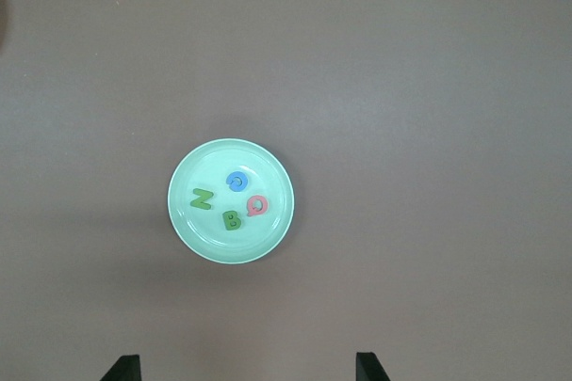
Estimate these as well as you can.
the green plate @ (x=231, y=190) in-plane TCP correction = 5.1 cm left / 6.9 cm up
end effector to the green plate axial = 43.7 cm
